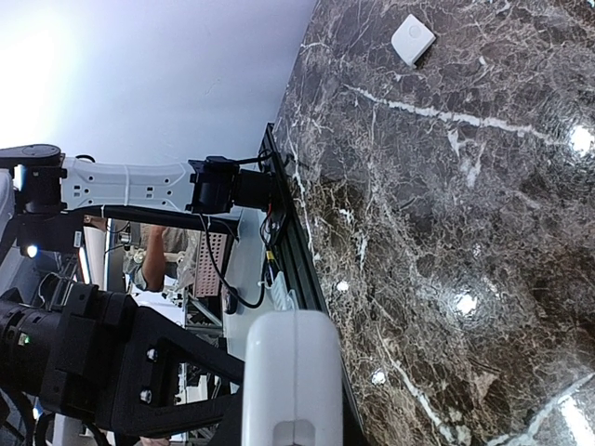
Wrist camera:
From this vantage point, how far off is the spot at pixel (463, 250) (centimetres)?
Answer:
16.4 cm
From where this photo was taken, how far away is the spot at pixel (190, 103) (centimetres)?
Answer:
60.8 cm
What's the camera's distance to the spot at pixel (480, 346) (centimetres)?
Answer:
14.0 cm
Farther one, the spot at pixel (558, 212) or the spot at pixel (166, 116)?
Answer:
The spot at pixel (166, 116)
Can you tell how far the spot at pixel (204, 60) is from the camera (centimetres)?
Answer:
55.3 cm
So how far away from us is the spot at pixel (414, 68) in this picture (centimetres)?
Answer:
22.1 cm
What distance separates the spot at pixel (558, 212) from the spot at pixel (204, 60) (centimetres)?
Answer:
61.4 cm
